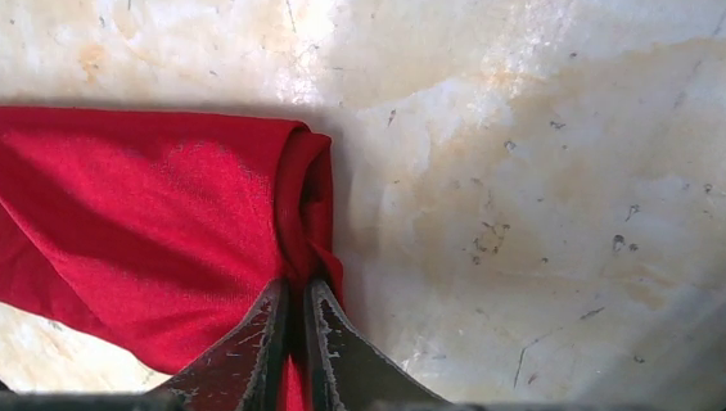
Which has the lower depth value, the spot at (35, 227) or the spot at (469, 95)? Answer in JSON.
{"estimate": "spot at (469, 95)"}

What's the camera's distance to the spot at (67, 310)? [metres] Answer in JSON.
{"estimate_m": 0.202}

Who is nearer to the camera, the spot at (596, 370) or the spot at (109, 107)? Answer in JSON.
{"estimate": "spot at (596, 370)"}

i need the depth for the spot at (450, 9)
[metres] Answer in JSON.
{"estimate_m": 0.116}

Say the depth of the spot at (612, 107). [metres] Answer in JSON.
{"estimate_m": 0.109}

